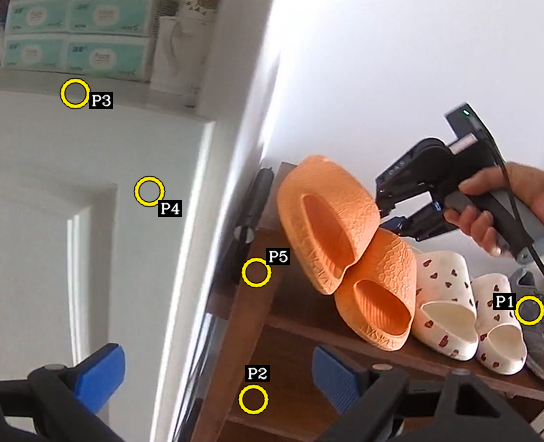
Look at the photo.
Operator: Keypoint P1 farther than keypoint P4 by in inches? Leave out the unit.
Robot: 9.5
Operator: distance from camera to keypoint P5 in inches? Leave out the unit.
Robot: 14.2
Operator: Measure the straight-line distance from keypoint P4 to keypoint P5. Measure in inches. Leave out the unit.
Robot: 5.9
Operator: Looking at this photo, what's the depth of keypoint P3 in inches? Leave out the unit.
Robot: 9.7
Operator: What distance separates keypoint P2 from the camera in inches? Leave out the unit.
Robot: 19.1
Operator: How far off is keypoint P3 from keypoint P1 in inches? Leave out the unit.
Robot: 27.4
